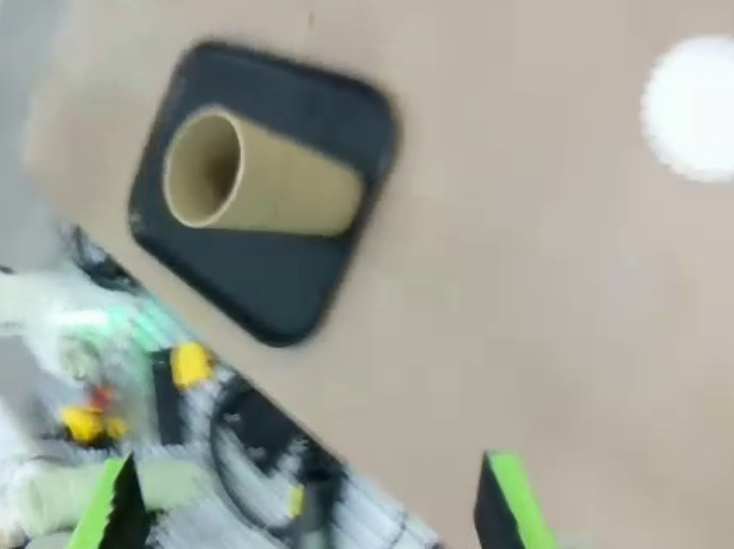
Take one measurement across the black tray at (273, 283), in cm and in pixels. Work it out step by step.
True size: about 26.0 cm
Edges: (206, 297), (304, 66)
Size in pixels = sqrt((304 - 206)^2 + (297 - 66)^2) = 251 px
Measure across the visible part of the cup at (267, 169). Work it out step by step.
True size: about 7.6 cm
Edges: (241, 229), (282, 136)
Size in pixels = sqrt((282 - 241)^2 + (229 - 136)^2) = 102 px
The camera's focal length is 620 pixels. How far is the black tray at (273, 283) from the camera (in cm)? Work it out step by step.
Distance = focal length * true size / size in pixels = 620 * 26.0 / 251 = 64.2 cm
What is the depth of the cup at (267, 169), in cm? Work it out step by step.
Distance = focal length * true size / size in pixels = 620 * 7.6 / 102 = 46.2 cm
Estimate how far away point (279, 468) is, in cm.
76.9
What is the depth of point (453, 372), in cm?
48.0
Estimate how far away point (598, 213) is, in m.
0.41
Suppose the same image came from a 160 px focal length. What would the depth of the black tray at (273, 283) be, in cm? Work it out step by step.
Distance = focal length * true size / size in pixels = 160 * 26.0 / 251 = 16.6 cm
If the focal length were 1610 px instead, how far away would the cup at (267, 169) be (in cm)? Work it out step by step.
Distance = focal length * true size / size in pixels = 1610 * 7.6 / 102 = 120.0 cm
